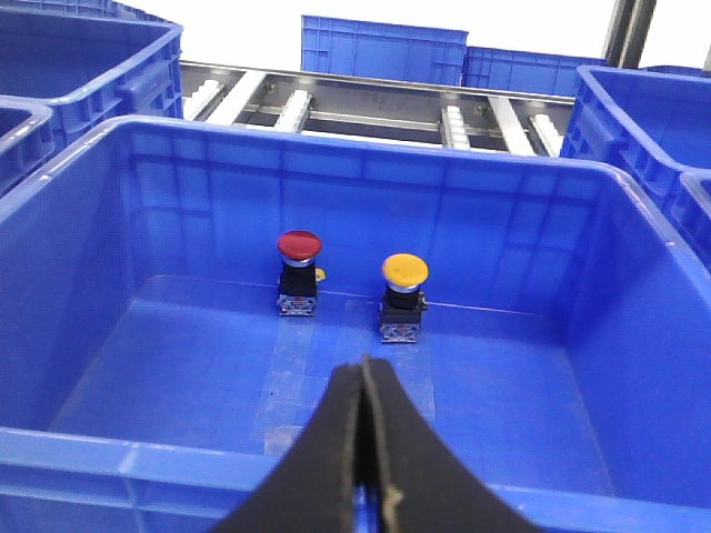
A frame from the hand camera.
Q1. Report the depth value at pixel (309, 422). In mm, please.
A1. From the viewpoint of this photo, pixel (309, 422) is 89 mm away.

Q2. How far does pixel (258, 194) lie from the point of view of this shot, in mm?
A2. Pixel (258, 194) appears at a camera distance of 470 mm.

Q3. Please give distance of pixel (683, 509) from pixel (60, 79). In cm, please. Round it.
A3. Pixel (683, 509) and pixel (60, 79) are 85 cm apart.

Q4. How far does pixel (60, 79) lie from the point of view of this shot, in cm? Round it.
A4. Measured from the camera, pixel (60, 79) is 77 cm away.

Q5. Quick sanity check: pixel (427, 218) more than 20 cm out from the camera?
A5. Yes.

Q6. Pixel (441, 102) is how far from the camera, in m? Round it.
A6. Measured from the camera, pixel (441, 102) is 1.08 m away.

